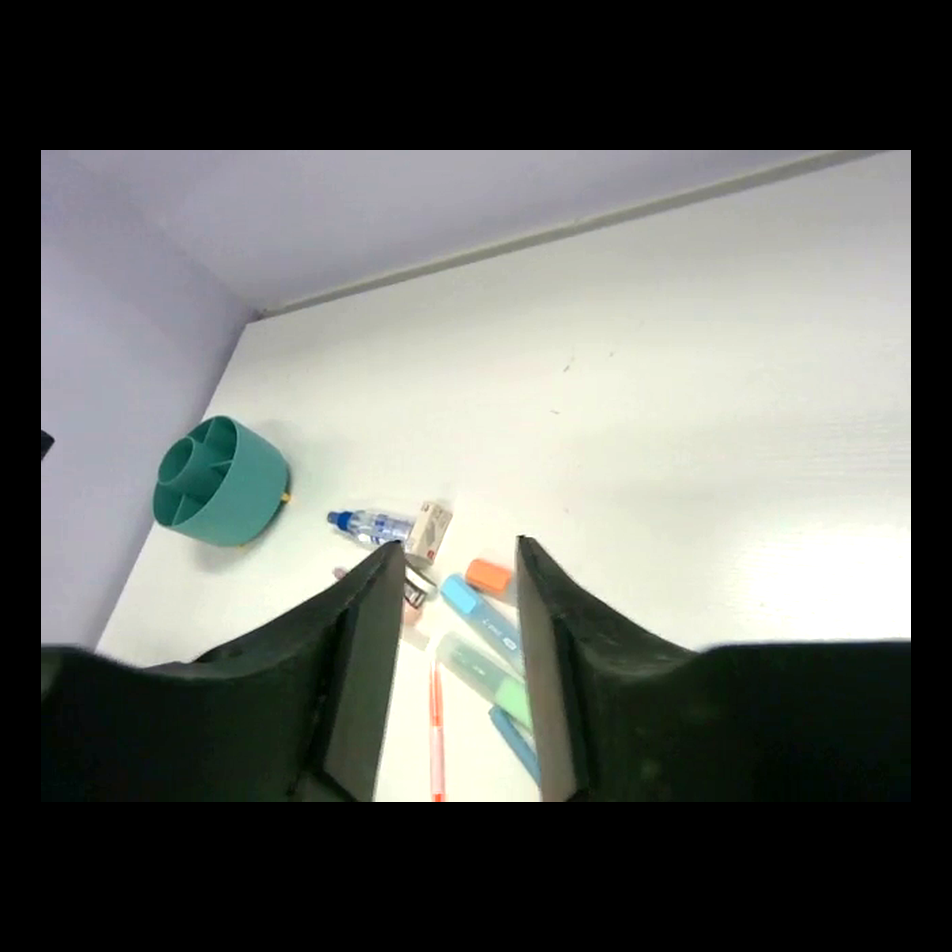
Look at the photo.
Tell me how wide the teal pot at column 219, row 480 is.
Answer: 0.147 m
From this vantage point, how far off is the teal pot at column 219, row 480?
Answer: 0.627 m
